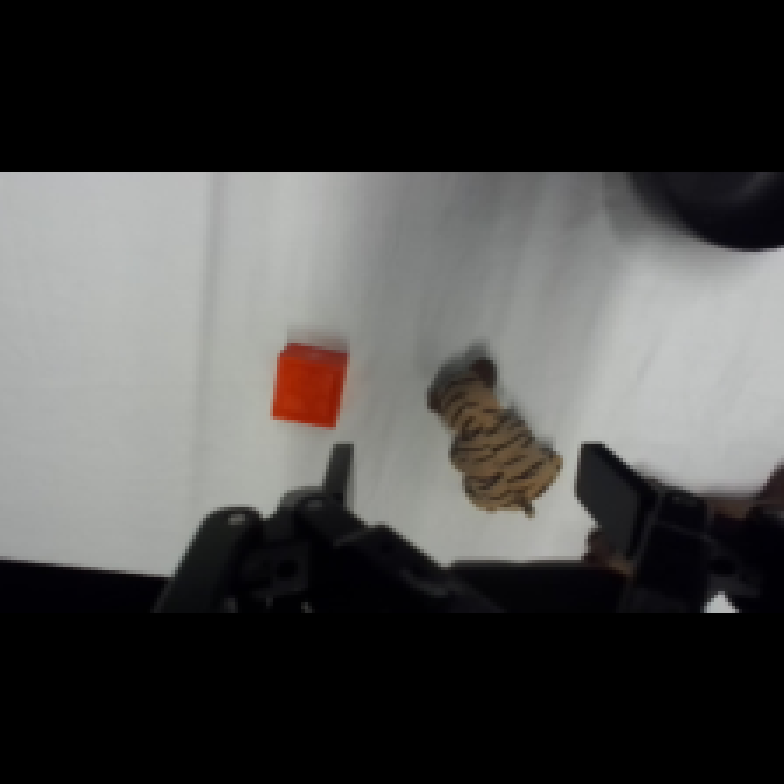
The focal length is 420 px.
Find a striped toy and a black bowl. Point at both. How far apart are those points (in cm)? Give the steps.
Striped toy: pixel (491, 439), depth ≈ 35.4 cm
Black bowl: pixel (719, 208), depth ≈ 35.4 cm
Difference across the image ≈ 27.2 cm
Depth difference = 35.4 - 35.4 = 0.0 cm
Distance = √(difference across the image² + depth difference²) = √(27.2² + 0.0²) = 27.2 cm
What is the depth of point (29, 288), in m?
0.372
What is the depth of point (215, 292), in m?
0.375
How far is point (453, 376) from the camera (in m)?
0.400
